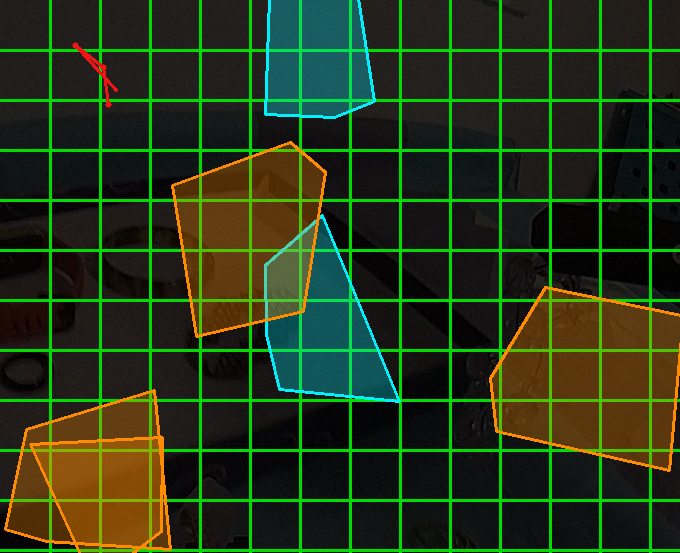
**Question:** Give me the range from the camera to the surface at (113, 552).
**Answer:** It's about 16.4 centimeters away.

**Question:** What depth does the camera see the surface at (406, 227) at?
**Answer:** Somewhere near 44.5 centimeters.

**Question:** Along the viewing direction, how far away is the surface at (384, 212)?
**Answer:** 45.1 centimeters, roughly.

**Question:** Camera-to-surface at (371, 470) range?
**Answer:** The camera is 23.0 centimeters from the surface at (371, 470).

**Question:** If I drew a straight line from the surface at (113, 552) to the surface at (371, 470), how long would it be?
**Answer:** approx 10.6 centimeters

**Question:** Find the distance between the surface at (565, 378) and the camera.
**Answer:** Roughly 33.7 centimeters.

